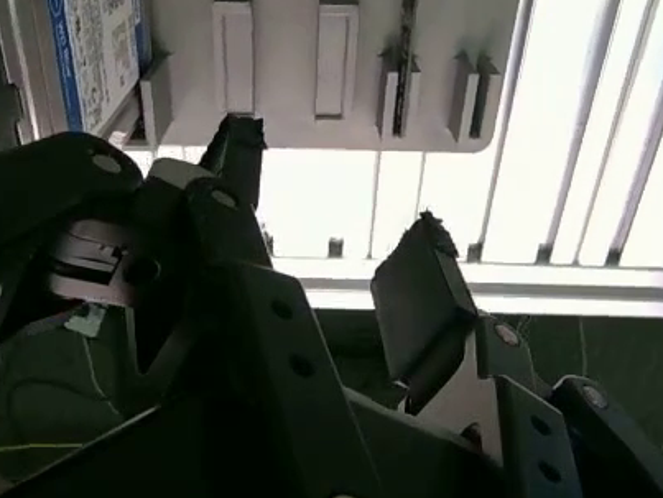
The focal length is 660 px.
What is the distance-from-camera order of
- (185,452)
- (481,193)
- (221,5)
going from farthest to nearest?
(481,193) → (221,5) → (185,452)

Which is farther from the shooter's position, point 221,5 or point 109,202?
point 221,5

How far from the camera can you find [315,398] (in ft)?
0.249

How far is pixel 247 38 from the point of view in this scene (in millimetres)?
293

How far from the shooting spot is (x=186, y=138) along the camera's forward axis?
1.074 ft

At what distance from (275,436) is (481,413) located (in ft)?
0.137

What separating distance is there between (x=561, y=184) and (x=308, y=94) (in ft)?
0.480

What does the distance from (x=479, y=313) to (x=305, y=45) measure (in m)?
0.209

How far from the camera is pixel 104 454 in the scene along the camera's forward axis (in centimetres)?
6.7

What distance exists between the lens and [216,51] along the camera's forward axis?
0.962 feet

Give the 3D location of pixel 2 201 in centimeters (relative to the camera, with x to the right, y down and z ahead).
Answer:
(-4.3, -0.6, 8.2)

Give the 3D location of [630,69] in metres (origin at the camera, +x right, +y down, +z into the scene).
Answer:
(0.145, -0.087, 0.324)

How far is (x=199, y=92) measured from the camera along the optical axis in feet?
1.025

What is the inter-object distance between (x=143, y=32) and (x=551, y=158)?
0.704ft

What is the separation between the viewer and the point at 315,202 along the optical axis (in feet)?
1.177

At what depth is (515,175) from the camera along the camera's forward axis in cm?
35.3

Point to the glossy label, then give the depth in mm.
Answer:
[92,13], 215 mm

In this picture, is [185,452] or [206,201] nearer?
[185,452]
